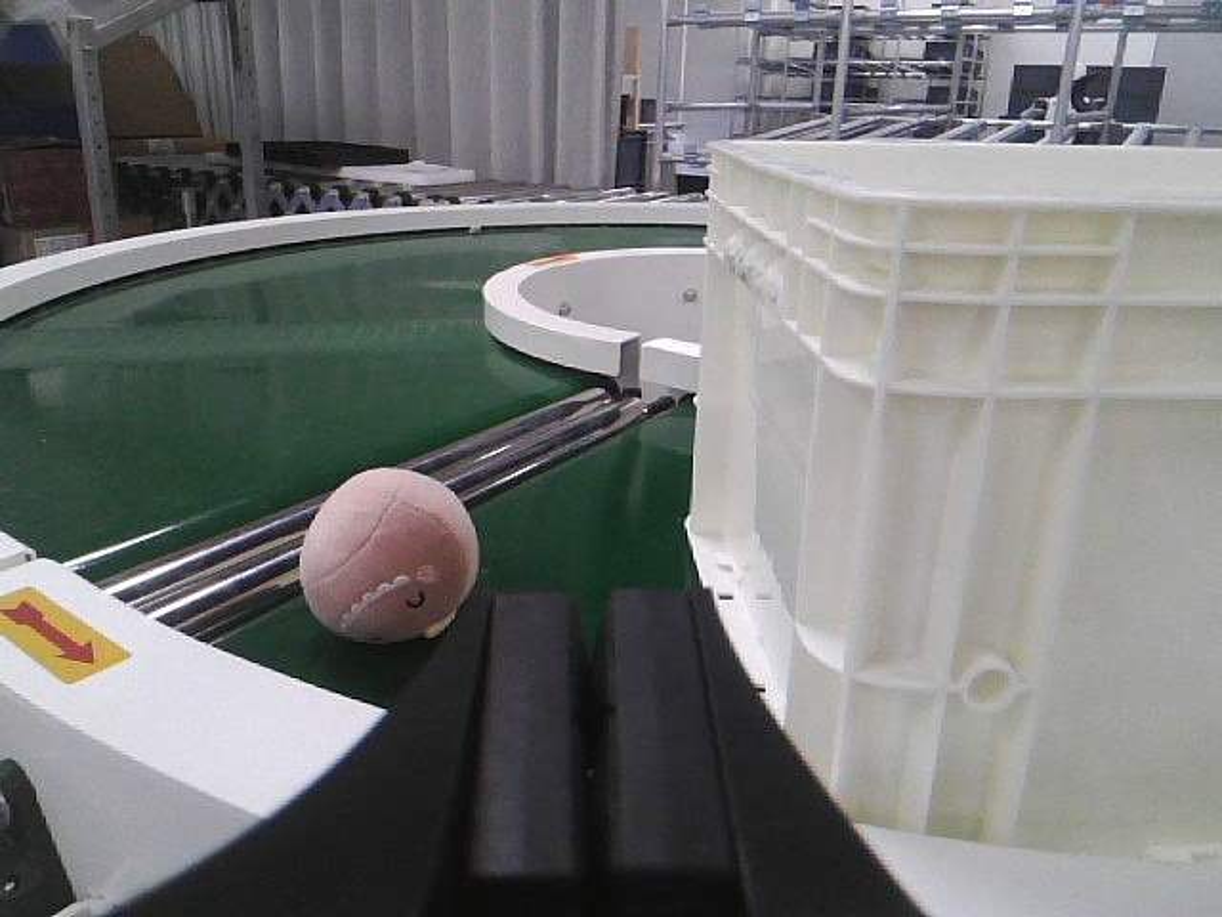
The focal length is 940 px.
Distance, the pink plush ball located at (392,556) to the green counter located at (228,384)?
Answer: Roughly 45.3 cm.
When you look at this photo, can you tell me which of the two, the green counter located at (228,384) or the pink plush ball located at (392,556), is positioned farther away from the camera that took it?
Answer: The green counter.
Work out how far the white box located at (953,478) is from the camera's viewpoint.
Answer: Roughly 26.8 cm.
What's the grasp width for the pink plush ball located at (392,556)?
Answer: Roughly 8.2 cm.
